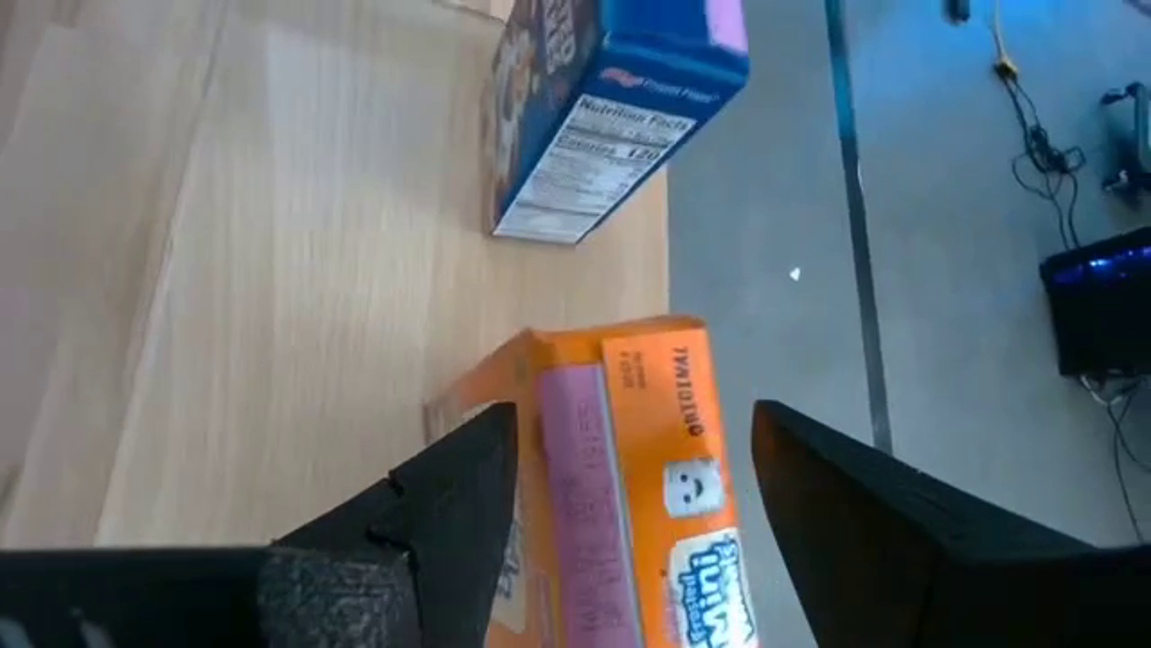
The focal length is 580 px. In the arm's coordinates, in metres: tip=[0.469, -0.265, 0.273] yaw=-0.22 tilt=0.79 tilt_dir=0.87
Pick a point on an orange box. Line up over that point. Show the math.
Orange box: at (612, 486)
Going straight down, the gripper lands at: (643, 425)
Error right in the image ≈ -0.008 m
Error up in the image ≈ -0.011 m
Image right, in the arm's axes = (cos(yaw), sin(yaw)) = (cos(-0.22), sin(-0.22)) = (0.976, -0.218)
Image up, in the arm's axes = (-sin(yaw), cos(yaw)) = (0.218, 0.976)
Move = error right * image right + error up * image up = -0.008 * (0.976, -0.218) + (-0.011) * (0.218, 0.976) = (-0.010, -0.009) m
Target = tip + move = (0.469, -0.265) + (-0.010, -0.009) = (0.459, -0.274) m
Length of the move = sqrt((-0.010)^2 + (-0.009)^2) = 0.013 m
Already lined up (within 0.02 m)? 0.013 < 0.02, so yes
